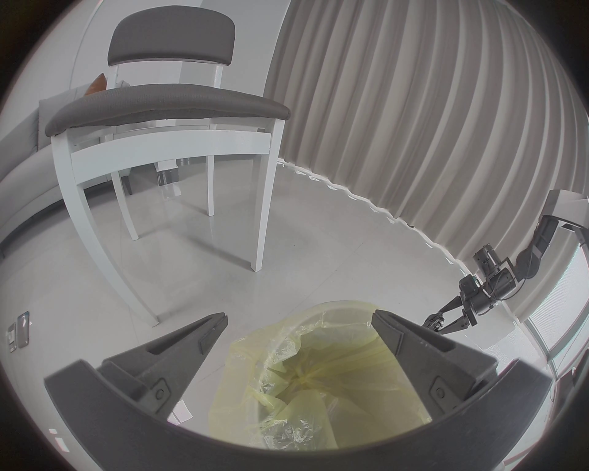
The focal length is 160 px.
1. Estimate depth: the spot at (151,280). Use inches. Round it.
14
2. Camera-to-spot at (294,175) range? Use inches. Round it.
56
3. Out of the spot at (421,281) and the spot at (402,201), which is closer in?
spot at (421,281)
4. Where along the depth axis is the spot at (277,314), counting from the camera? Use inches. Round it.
16
